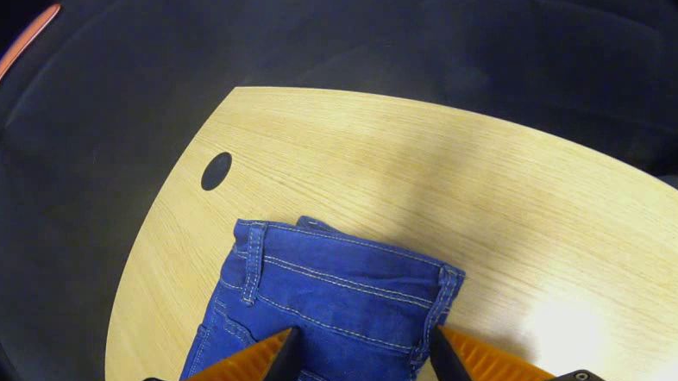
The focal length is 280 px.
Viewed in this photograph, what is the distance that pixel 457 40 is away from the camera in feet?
1.474

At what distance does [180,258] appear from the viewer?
265mm

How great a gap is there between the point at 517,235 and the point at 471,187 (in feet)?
0.146

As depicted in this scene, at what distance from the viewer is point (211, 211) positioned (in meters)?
0.272

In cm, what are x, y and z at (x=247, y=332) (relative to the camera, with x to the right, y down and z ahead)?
(-6.4, 10.7, 15.8)

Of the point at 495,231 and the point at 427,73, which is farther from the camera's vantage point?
the point at 427,73

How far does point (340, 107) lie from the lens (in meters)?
0.256

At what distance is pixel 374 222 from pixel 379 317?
0.070 meters

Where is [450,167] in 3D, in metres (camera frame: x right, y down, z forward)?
(0.073, -0.018, 0.171)

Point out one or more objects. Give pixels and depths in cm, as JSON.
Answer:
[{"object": "wooden table", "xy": [493, 186], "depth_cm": 15.0}, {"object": "jeans", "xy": [321, 333], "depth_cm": 13.8}]

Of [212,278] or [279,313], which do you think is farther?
[212,278]

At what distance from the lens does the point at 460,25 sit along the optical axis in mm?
415

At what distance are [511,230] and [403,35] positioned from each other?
475 millimetres

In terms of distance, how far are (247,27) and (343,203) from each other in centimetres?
40.5

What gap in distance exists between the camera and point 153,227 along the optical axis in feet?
1.106

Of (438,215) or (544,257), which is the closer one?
(544,257)

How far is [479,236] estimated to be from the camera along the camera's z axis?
0.459 feet

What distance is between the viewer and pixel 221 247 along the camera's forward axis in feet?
0.778
